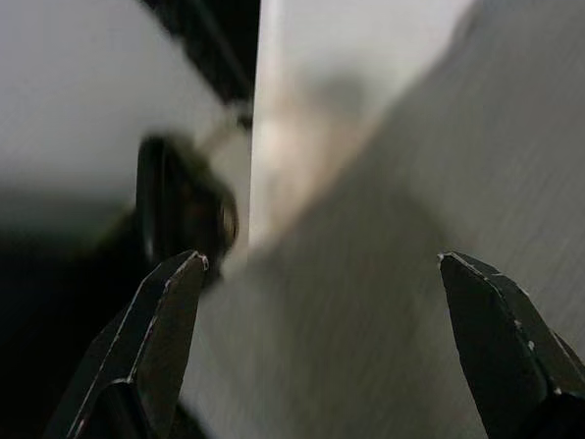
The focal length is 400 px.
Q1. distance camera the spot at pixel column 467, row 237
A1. Roughly 13.3 centimetres.

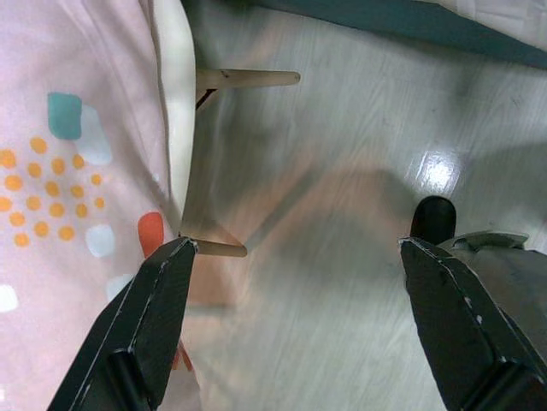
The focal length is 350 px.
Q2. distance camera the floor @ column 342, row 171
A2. Roughly 61.4 centimetres.

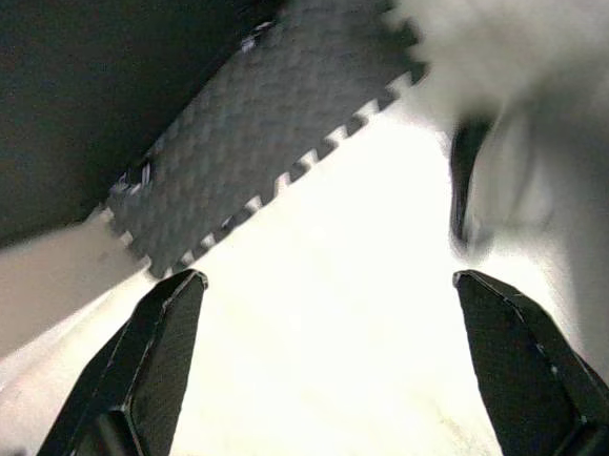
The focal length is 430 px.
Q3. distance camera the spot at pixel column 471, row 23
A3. Roughly 52.1 centimetres.

